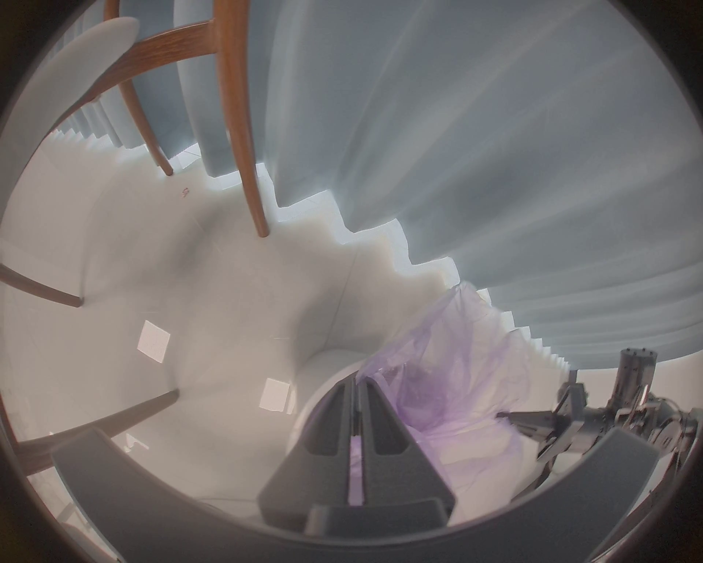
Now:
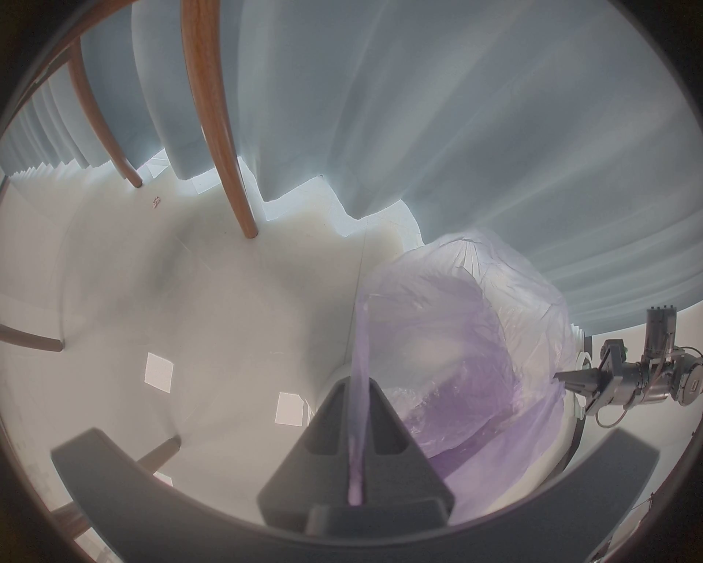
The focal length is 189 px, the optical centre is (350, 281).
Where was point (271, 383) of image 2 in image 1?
[262, 357]
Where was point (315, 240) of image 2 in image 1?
[315, 245]
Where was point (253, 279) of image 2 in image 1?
[260, 271]
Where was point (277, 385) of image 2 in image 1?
[267, 361]
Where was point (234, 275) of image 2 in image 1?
[244, 265]
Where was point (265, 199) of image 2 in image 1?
[279, 205]
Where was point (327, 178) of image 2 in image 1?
[333, 194]
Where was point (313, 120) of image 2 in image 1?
[324, 148]
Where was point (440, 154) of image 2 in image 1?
[430, 186]
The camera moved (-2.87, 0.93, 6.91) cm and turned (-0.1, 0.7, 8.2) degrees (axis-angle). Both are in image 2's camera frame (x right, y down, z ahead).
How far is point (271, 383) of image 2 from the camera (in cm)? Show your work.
Match in image 1: (262, 357)
Lens distortion: too large to triangulate
Depth by eye ≈ 28.5 cm
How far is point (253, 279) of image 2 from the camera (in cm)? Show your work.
Match in image 1: (260, 271)
Lens distortion: small
With the camera's turn undone = (260, 271) rotated by (0.1, -0.7, -8.2) degrees = (257, 284)
Shift in y = 284 - 279 = 5 px, too small to triangulate
Depth by eye ≈ 31.9 cm
